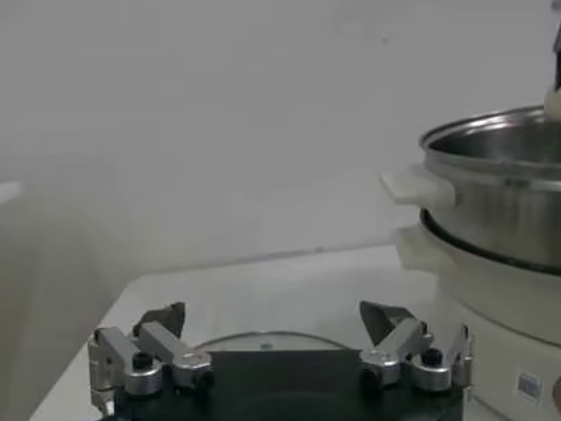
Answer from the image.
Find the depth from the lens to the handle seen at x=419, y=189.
roughly 13.4 inches
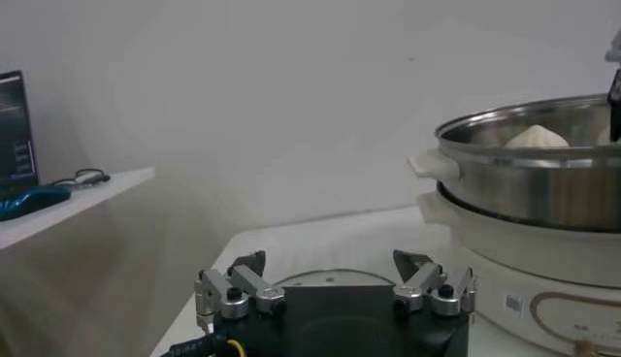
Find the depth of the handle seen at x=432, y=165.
roughly 14.1 inches
